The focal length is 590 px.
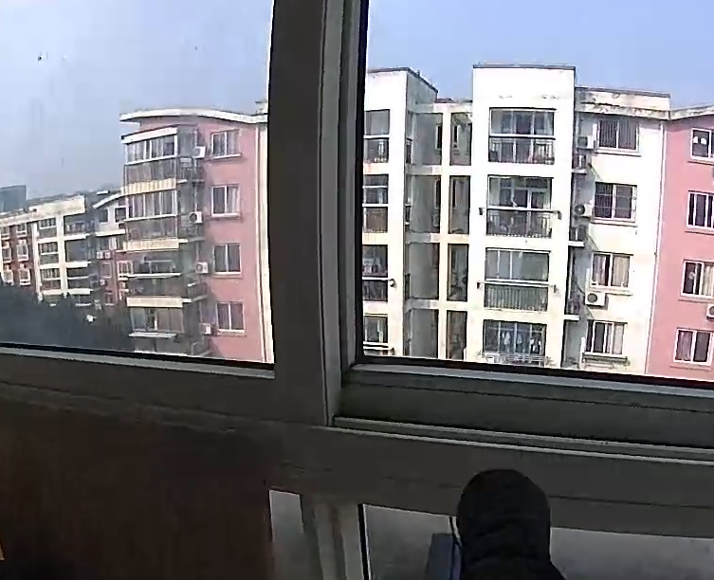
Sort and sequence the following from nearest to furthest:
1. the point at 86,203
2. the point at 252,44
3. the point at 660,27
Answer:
the point at 660,27, the point at 252,44, the point at 86,203

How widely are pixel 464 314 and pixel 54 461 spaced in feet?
1.926

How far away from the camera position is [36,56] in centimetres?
72.2

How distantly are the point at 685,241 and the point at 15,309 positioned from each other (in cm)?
90.7

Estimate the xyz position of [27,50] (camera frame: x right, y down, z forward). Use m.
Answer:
(-0.504, -0.374, 0.728)

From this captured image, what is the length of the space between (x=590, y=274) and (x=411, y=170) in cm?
20.6

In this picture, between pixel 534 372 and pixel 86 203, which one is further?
pixel 86 203

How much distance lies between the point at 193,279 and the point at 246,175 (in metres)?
0.136

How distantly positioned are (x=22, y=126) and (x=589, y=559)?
3.153ft

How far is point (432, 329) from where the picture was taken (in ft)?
1.986

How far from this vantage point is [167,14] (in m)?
0.631

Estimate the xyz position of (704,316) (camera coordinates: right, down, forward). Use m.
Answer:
(0.335, 0.016, 0.500)

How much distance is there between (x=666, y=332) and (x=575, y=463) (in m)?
0.162

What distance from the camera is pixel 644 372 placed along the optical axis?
1.739 feet

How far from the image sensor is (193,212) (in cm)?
65.7

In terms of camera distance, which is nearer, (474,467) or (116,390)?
(474,467)

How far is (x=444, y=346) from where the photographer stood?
0.604 metres

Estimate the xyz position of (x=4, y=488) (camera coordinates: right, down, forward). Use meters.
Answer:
(-0.583, 0.278, 0.781)

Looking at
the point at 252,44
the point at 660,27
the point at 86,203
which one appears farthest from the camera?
the point at 86,203

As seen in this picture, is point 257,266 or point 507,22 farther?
point 257,266

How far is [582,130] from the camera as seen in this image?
0.520m

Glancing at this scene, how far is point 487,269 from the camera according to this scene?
575mm

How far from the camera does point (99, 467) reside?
68.1 cm
